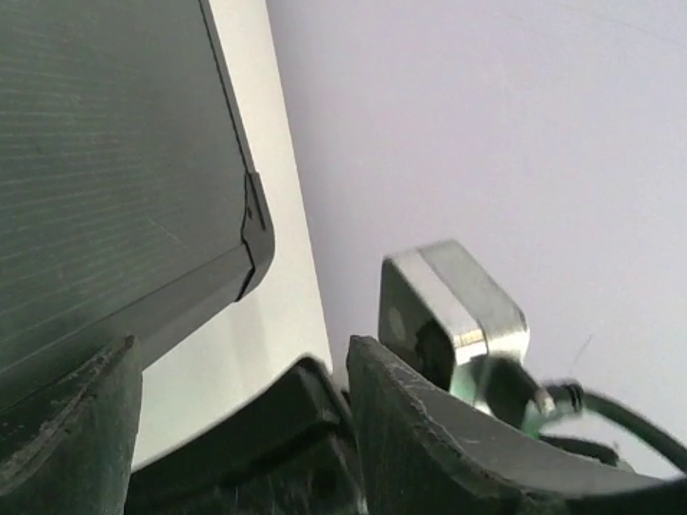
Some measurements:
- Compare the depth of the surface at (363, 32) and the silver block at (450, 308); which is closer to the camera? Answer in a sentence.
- Between the surface at (363, 32) and the silver block at (450, 308), the one more in the foreground is the silver block at (450, 308).
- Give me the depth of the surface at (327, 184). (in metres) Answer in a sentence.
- The range from the camera to the surface at (327, 184) is 0.815 m.
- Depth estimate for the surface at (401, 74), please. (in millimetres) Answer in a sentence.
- Measured from the camera, the surface at (401, 74) is 784 mm away.
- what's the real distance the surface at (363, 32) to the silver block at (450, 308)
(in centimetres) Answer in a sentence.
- distance from the surface at (363, 32) to the silver block at (450, 308) is roughly 68.2 cm
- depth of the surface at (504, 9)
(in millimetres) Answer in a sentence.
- Relative to the camera, the surface at (504, 9) sits at a depth of 755 mm.
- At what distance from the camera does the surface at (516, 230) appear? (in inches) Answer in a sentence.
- The surface at (516, 230) has a depth from the camera of 30.8 in.
